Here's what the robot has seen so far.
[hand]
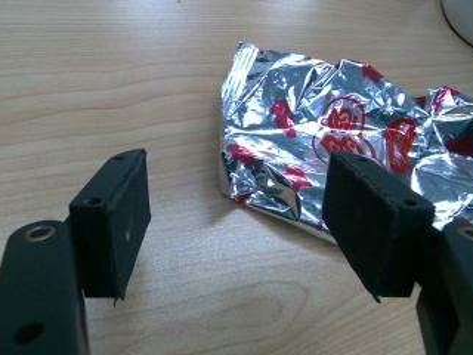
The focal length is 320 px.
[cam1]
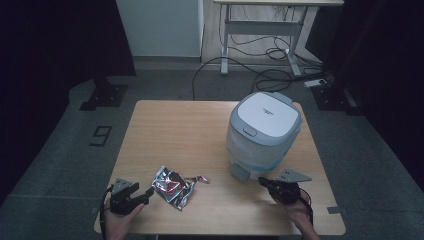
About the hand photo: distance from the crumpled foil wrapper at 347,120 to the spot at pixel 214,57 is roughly 9.1 cm
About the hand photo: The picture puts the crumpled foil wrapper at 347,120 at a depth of 17.4 cm.
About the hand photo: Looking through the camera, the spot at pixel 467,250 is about 6.7 cm away.
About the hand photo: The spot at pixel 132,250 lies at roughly 8.8 cm from the camera.
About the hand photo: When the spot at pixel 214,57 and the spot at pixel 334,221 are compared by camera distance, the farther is the spot at pixel 214,57.
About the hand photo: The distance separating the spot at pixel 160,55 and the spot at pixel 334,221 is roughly 14.7 cm.
